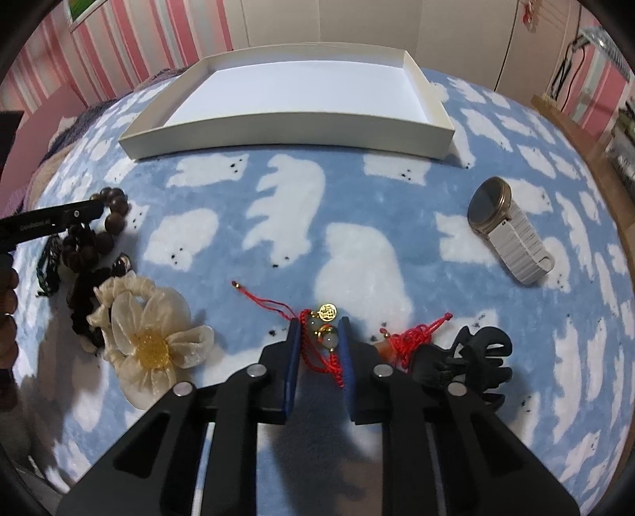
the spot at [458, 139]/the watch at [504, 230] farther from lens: The spot at [458, 139]
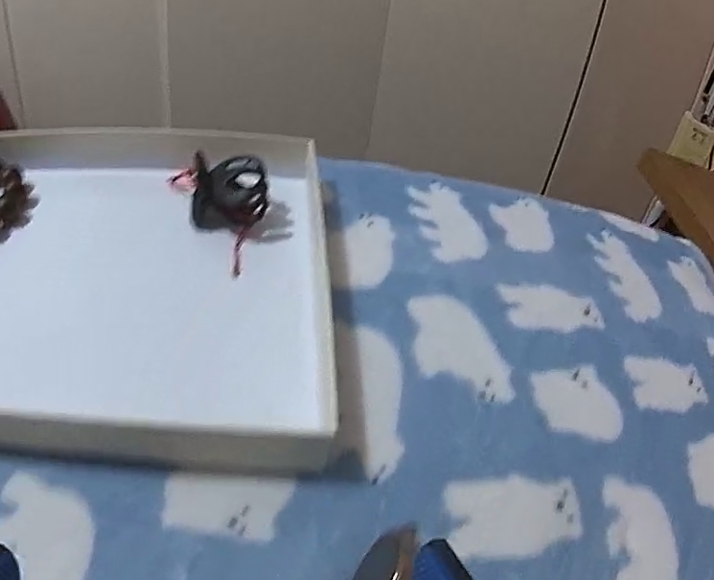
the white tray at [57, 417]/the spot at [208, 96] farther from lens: The spot at [208, 96]
